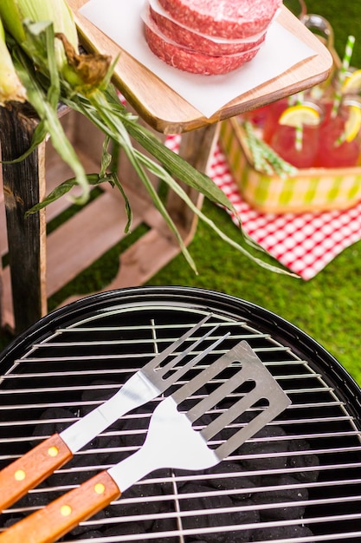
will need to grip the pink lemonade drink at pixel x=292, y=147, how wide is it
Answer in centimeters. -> My estimate is 7.1 centimeters.
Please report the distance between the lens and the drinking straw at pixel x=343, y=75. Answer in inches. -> The drinking straw at pixel x=343, y=75 sits about 57.2 inches away.
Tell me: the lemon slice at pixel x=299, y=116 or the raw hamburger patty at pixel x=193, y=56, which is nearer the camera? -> The raw hamburger patty is the nearer one.
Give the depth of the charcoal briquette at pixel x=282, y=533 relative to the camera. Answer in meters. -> Approximately 0.973 meters.
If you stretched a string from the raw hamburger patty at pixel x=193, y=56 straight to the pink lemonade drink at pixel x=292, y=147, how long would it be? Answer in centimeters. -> Roughly 46.8 centimeters.
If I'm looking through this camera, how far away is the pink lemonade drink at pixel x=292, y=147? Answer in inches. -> I'd say 58.4 inches.
